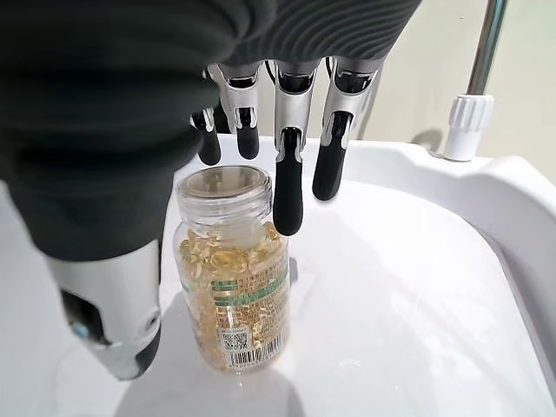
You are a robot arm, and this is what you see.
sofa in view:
no
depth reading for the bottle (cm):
10.8
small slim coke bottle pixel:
not in frame
